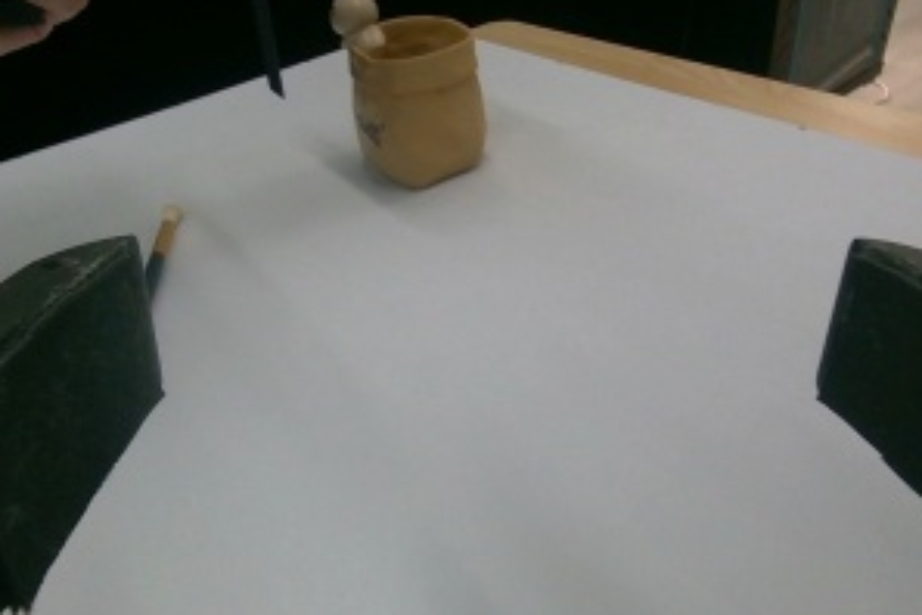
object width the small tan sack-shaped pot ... 71 millimeters
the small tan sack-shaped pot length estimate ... 105 millimeters
